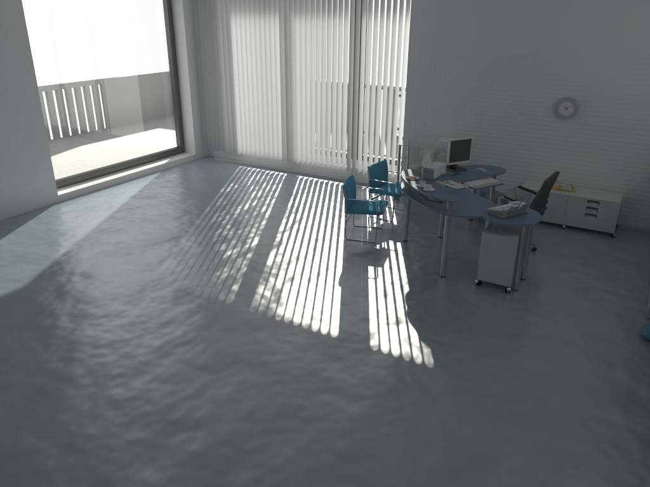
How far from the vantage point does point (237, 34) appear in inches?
381

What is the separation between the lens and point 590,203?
7.24 metres

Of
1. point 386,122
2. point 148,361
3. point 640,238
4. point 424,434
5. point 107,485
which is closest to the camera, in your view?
point 107,485

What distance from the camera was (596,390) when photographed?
4330 mm

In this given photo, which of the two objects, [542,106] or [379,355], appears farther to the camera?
[542,106]

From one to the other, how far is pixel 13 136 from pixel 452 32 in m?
6.18

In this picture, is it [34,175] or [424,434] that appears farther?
[34,175]

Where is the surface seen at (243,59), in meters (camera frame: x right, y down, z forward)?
(-1.42, -3.21, 9.80)

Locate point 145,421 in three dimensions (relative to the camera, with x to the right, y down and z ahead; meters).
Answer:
(-1.27, 1.26, 3.98)

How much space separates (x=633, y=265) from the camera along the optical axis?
21.2ft

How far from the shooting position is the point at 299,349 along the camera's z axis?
4820 millimetres

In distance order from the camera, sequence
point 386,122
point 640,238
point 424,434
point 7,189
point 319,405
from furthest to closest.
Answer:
point 386,122 → point 7,189 → point 640,238 → point 319,405 → point 424,434

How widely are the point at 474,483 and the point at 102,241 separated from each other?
17.5 ft

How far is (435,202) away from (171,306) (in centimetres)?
296

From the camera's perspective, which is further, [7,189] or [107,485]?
[7,189]

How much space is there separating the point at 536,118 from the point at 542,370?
14.0 feet

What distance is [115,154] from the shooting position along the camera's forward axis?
9.56 m

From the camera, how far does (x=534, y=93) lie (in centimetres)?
756

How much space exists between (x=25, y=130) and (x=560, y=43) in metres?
7.24

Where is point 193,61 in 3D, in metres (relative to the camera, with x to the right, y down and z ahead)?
(-2.40, -3.32, 10.24)

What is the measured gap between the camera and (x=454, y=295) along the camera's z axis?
574cm

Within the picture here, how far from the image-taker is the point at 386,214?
7.98 metres

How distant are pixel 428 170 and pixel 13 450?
5.10 meters
